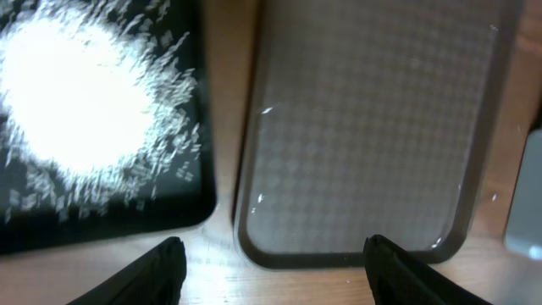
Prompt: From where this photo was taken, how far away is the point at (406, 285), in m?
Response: around 0.068 m

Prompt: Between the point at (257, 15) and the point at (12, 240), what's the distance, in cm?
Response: around 26.4 cm

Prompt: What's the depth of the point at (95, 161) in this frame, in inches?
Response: around 8.7 in

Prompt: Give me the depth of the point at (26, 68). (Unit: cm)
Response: around 19.9 cm

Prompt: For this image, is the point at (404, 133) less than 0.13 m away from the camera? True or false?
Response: false

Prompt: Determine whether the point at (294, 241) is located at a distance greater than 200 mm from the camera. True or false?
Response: true

